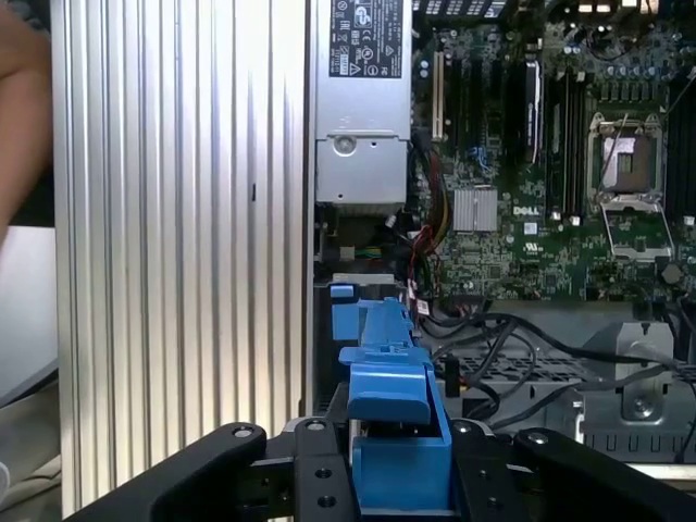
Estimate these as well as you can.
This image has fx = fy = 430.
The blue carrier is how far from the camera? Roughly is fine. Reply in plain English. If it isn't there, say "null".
The depth of the blue carrier is 107 mm.
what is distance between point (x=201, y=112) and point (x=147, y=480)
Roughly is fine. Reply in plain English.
Between point (x=201, y=112) and point (x=147, y=480), the distance is 443 mm.
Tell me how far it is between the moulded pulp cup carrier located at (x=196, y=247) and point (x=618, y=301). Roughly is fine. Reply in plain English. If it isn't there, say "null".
null
